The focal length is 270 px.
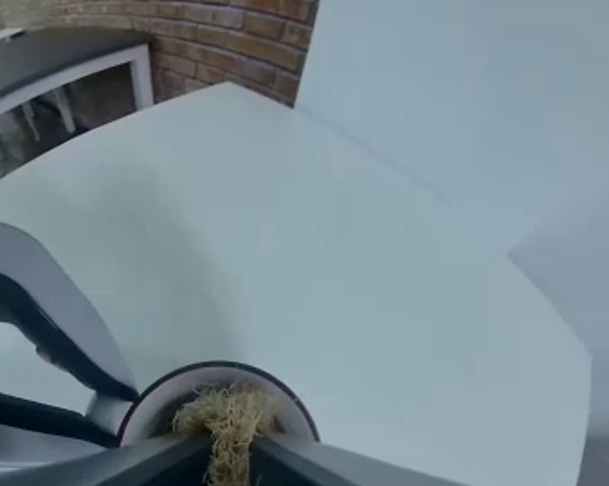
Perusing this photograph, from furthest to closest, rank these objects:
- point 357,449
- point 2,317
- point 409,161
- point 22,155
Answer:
point 22,155 → point 409,161 → point 357,449 → point 2,317

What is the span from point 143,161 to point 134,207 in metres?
0.09

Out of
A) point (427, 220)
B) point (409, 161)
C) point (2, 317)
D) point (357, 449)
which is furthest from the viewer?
point (409, 161)

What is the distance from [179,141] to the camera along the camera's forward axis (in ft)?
1.13

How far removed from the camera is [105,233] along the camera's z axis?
0.22 m

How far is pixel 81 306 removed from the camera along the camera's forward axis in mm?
85

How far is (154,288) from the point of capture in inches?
7.97

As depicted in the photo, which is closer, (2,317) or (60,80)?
(2,317)

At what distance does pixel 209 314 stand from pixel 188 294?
26mm

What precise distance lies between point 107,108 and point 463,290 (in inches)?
59.41

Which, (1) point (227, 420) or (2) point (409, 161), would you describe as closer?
(1) point (227, 420)

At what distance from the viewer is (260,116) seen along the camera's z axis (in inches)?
17.03

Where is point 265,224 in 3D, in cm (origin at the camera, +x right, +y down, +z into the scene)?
(-3.9, -2.0, 28.4)

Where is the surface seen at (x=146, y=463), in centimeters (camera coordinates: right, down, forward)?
(-4.3, 6.4, 5.4)

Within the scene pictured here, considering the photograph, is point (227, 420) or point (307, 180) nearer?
point (227, 420)

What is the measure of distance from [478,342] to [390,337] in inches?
4.63

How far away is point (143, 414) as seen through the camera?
0.281 ft

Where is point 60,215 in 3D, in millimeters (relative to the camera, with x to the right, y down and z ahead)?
(-254, -43, 220)

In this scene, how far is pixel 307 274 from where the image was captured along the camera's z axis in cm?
25.8

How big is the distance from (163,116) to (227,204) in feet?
0.75

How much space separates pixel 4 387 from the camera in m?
0.11

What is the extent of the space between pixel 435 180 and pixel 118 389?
452mm

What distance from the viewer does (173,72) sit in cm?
83.9
